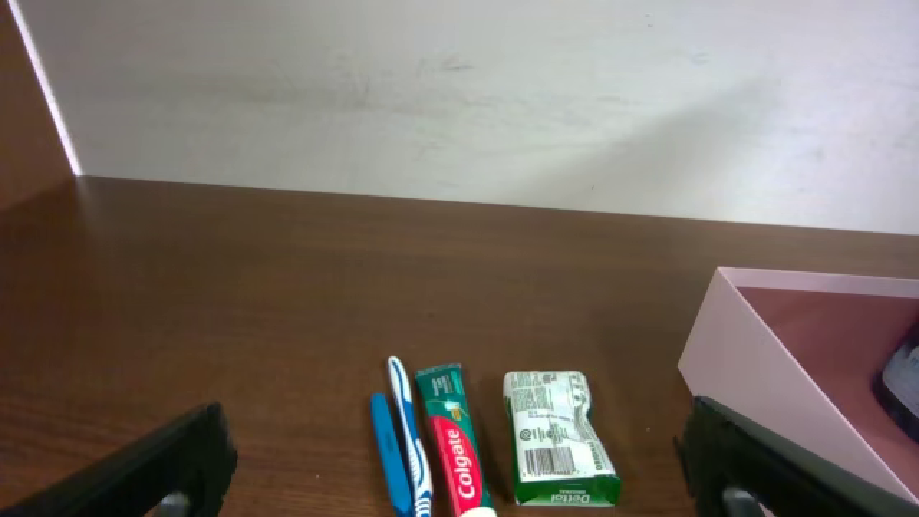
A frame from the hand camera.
Q: fingertip offset to the toothbrush at x=420, y=471 in gripper frame?
A. 0.02 meters to the right, then 0.15 meters down, then 0.11 meters forward
B. 0.02 meters to the left, then 0.15 meters down, then 0.11 meters forward
C. 0.02 meters to the right, then 0.15 meters up, then 0.11 meters forward
D. 0.02 meters to the left, then 0.15 meters up, then 0.11 meters forward
B.
Is the toothpaste tube at x=438, y=379 less than 0.52 meters away from the gripper tips or not?
A. No
B. Yes
B.
